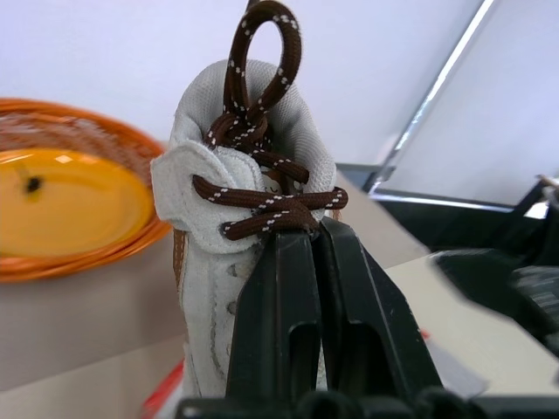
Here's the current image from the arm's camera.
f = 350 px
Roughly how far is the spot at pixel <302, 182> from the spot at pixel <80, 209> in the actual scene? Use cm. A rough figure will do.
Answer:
Approximately 36 centimetres.
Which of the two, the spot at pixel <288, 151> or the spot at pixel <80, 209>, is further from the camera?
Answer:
It's the spot at pixel <80, 209>.
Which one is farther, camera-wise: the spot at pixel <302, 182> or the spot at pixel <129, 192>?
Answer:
The spot at pixel <129, 192>, by depth.
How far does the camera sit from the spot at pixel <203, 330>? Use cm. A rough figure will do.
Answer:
It's roughly 9 centimetres from the lens.
